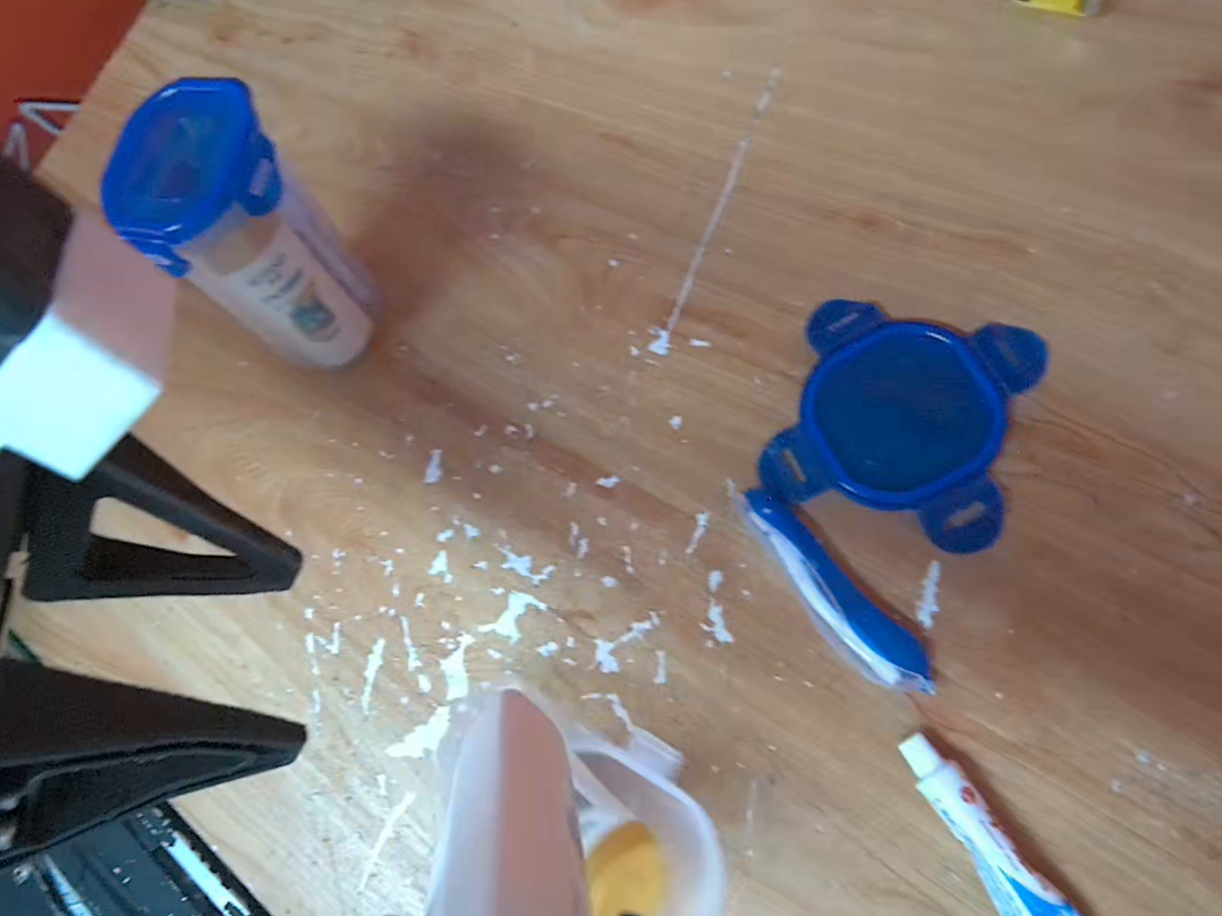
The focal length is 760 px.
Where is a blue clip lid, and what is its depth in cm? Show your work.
Pixel: (901, 425)
Opposite edges: (876, 508), (929, 324)
Size in the image = √((929 − 876)² + (508 − 324)²) = 191 px
Actual size ≈ 8.7 cm
Distance from the camera = focal length × actual size ÷ size in the image = 760 × 8.7 ÷ 191 = 34.6 cm
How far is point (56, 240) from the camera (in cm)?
13.5
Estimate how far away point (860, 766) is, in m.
0.32
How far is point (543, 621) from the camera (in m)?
0.39
